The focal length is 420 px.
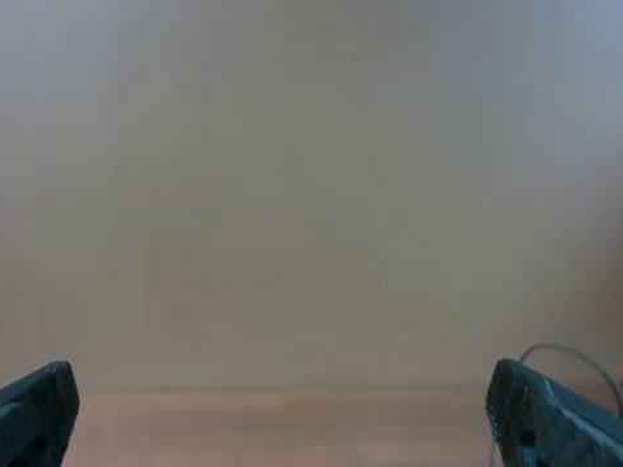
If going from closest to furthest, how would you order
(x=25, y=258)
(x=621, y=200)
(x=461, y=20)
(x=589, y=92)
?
(x=25, y=258) → (x=461, y=20) → (x=589, y=92) → (x=621, y=200)

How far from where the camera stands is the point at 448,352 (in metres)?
0.738

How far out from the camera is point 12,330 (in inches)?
22.73

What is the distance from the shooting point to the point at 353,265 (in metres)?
0.677

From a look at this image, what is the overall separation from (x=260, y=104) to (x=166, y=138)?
0.142m

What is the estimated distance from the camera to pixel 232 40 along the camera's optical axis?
0.583 metres

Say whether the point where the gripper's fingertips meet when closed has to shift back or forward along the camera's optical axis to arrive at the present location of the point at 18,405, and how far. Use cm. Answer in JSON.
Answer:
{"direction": "back", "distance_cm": 2.3}

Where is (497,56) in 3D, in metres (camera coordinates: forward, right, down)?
(0.673, 0.289, -0.277)

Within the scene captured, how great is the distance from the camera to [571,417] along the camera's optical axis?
0.234ft

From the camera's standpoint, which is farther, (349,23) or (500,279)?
(500,279)

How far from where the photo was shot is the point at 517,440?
0.286 feet

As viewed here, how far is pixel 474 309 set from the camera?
0.736 m

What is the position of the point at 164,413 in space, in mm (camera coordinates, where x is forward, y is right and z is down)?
(585, -211, 257)

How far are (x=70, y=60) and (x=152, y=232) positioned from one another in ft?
0.841

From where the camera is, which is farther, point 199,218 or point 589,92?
point 589,92

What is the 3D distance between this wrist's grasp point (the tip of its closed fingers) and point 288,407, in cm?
58.8

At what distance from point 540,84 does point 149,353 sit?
749mm

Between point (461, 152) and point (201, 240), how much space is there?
1.412 ft

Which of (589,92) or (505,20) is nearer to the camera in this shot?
(505,20)

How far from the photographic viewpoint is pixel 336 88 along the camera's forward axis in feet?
2.055

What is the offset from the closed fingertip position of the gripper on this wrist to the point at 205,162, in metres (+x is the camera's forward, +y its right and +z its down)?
(0.507, -0.147, -0.137)

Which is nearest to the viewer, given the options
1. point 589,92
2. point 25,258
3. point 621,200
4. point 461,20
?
point 25,258

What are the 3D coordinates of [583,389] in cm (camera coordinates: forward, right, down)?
(79.5, 49.7, 28.7)

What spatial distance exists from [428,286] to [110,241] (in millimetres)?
505

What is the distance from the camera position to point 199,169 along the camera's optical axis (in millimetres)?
601

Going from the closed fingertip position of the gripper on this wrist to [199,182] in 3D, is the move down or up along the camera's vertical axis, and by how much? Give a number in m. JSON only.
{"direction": "up", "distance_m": 0.109}

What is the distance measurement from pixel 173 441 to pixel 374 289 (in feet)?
1.210
